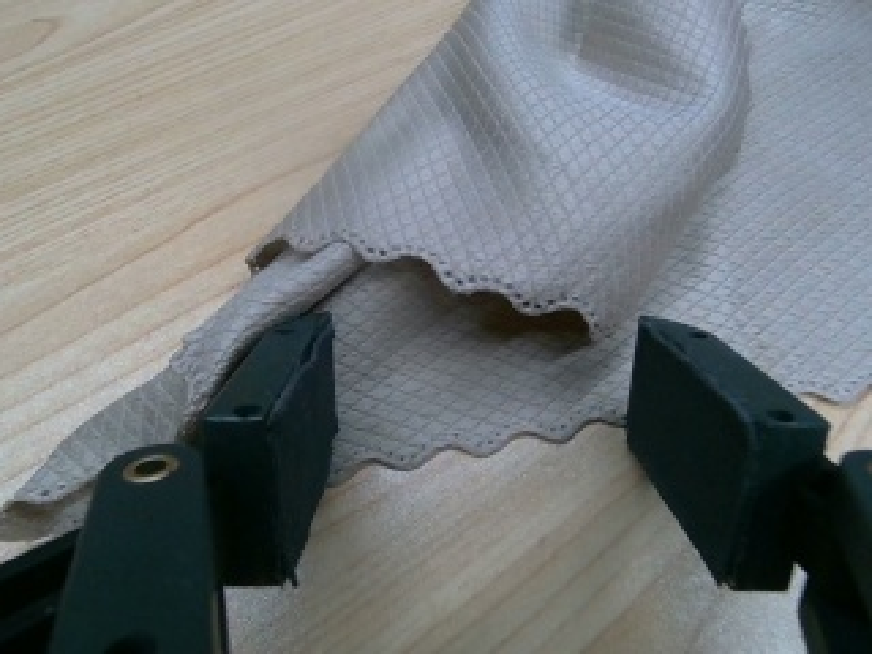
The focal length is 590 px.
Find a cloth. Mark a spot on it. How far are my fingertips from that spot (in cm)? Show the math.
Where the fingertips would meet: pixel (475, 366), depth ≈ 11.4 cm
Cloth: pixel (614, 167), depth ≈ 9.7 cm
Forward = object depth - fingertip depth = 9.7 - 11.4 = -1.7 cm
Right of the fingertips ≈ 2.1 cm
Down from the fingertips ≈ -3.4 cm
Distance = √(forward² + right² + down²) = √((-1.7)² + 2.1² + (-3.4)²) = 4.3 cm
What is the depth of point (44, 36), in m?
0.170
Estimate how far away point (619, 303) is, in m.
0.097
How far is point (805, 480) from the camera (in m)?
0.066
